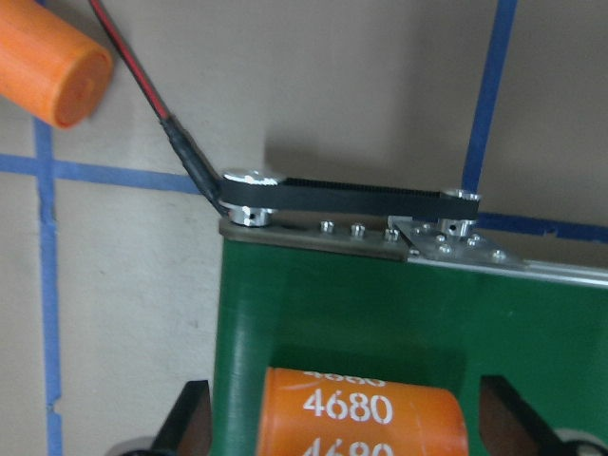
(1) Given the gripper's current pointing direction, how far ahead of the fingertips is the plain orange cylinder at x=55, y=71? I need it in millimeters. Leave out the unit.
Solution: 47
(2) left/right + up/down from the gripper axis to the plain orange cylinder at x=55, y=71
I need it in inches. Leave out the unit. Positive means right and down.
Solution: [-4.9, -4.8]
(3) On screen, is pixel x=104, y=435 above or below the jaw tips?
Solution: below
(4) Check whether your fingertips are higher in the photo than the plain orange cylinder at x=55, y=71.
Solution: no
